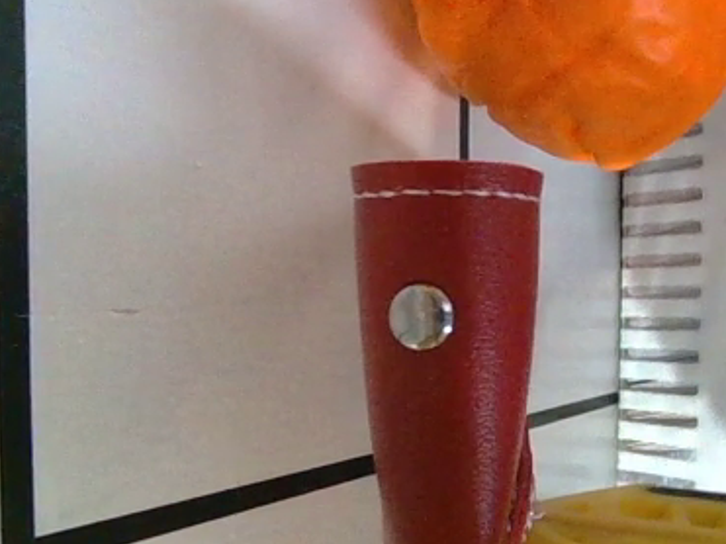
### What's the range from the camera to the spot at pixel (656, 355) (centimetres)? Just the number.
23.1

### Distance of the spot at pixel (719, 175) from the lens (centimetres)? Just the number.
21.9

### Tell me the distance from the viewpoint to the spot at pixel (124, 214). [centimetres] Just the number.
10.3

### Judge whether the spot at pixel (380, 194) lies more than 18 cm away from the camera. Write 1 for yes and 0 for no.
0

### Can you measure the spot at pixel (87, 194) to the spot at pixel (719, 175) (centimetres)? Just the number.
18.3

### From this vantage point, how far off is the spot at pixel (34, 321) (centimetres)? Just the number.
9.3

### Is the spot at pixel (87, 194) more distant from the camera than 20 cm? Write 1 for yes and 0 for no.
0

